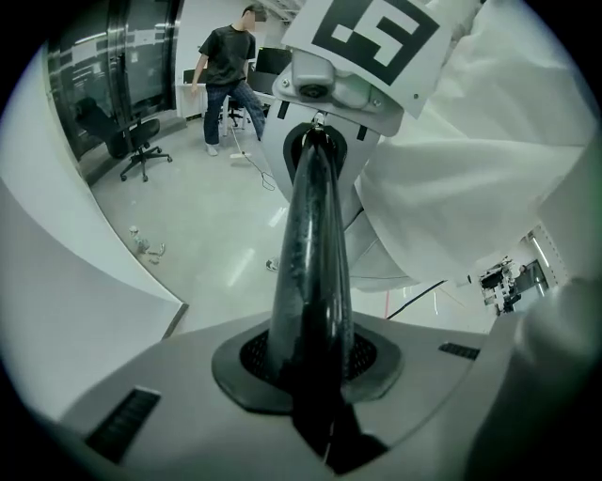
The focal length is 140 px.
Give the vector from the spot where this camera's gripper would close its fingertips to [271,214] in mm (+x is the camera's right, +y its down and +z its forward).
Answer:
(-292, -285, 1188)

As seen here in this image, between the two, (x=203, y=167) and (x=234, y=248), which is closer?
(x=234, y=248)

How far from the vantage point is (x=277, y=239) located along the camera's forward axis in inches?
46.84

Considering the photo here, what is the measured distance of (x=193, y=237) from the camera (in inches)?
37.25

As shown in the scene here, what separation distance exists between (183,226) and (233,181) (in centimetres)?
69.8

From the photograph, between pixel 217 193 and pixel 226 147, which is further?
pixel 226 147

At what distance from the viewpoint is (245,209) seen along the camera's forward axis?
1.234 metres

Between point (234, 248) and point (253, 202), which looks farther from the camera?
point (253, 202)

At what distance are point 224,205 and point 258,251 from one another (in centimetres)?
55.8

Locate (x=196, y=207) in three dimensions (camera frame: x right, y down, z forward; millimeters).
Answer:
(-936, -287, 1079)

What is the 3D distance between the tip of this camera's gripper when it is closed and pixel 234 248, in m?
1.052

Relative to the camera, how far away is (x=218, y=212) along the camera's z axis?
3.712ft

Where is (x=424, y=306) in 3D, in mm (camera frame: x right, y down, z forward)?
(1509, 830, 1333)

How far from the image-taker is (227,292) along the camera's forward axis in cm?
85.2

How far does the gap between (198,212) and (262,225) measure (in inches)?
23.10

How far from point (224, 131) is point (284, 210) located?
1.782 meters

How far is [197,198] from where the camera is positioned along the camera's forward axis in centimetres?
112.2

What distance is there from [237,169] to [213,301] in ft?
4.644

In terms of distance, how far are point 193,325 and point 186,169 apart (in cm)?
156.5

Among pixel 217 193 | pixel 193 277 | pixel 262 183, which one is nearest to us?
pixel 193 277

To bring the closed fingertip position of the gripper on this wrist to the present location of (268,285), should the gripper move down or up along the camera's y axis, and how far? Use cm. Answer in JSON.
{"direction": "down", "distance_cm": 27.3}

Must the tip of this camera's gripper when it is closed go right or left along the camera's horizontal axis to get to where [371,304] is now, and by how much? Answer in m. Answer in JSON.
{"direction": "right", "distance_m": 0.620}

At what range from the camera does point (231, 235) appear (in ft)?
3.512

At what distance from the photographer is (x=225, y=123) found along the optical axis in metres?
1.632

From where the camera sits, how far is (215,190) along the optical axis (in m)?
1.241

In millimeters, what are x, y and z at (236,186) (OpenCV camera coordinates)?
(-675, -550, 1349)

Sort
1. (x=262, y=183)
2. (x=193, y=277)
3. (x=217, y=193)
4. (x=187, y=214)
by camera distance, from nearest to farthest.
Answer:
(x=193, y=277)
(x=187, y=214)
(x=217, y=193)
(x=262, y=183)
